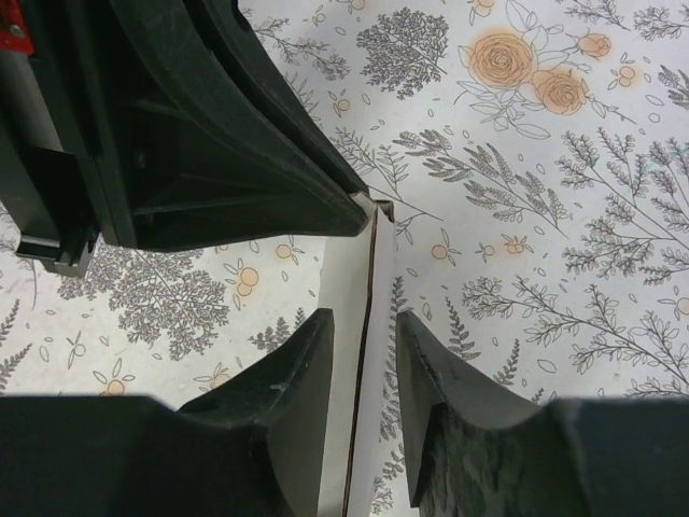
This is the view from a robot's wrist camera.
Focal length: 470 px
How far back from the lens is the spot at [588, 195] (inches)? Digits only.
10.2
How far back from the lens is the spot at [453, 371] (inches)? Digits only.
3.6
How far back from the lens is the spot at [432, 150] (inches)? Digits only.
10.8
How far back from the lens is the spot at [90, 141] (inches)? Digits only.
4.3
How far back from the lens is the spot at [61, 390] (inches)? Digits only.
10.5
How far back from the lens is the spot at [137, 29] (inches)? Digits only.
3.4
